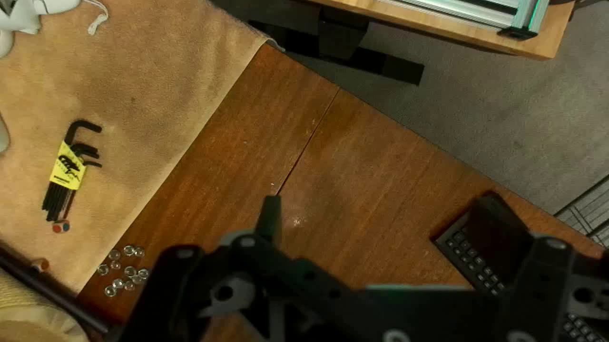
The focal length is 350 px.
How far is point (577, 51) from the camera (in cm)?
128.3
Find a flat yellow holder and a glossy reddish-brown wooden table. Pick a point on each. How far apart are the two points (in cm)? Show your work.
Flat yellow holder: at (67, 174), depth ≈ 60.2 cm
Glossy reddish-brown wooden table: at (371, 190), depth ≈ 61.2 cm
Gap across the image ≈ 52.7 cm
Depth gap = 61.2 - 60.2 = 1.0 cm
Distance = √(gap across the image² + depth gap²) = √(52.7² + 1.0²) = 52.7 cm
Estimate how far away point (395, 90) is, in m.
1.328
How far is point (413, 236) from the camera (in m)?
0.625
